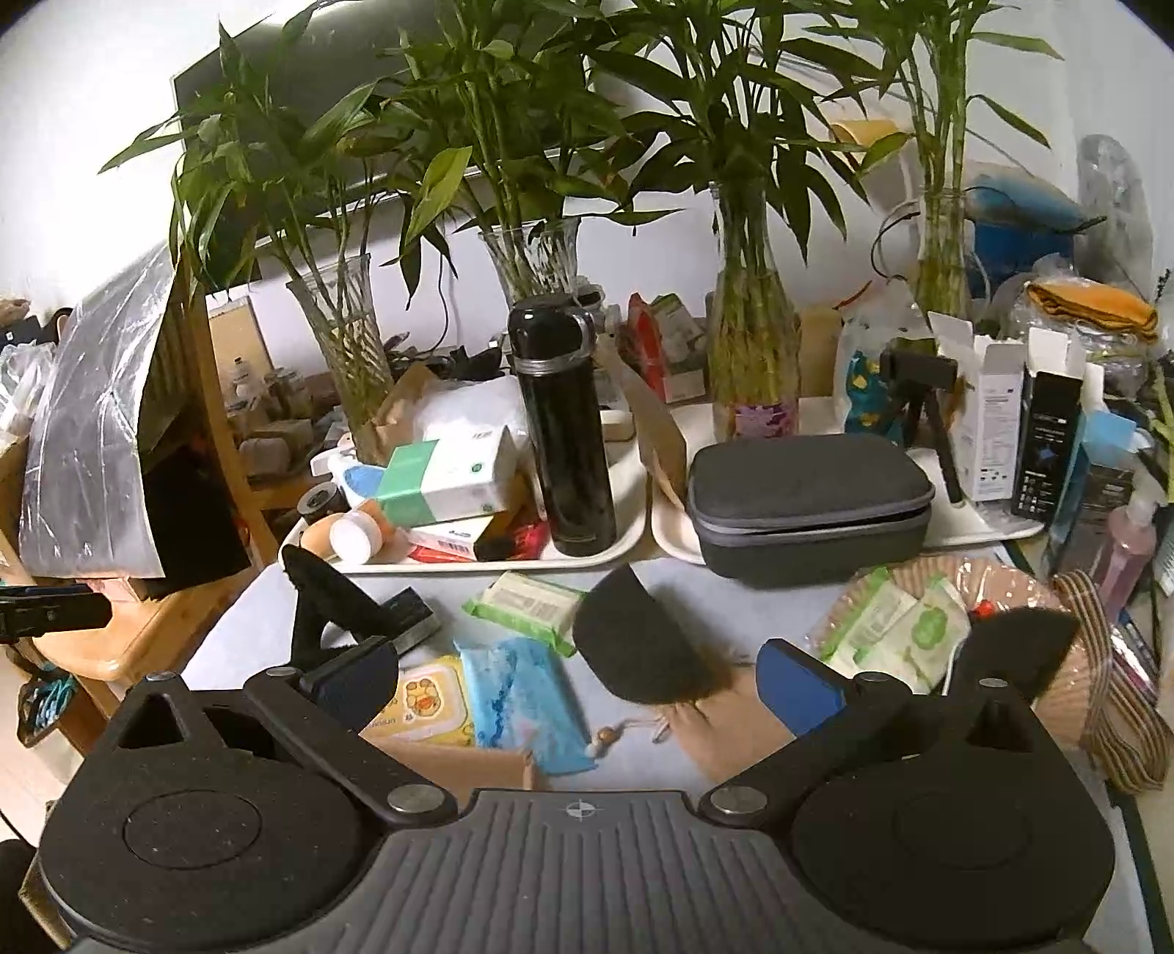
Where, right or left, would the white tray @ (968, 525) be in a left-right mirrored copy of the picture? left
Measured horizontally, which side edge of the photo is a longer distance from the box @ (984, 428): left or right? left
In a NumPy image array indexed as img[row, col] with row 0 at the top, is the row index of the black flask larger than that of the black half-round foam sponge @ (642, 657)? no
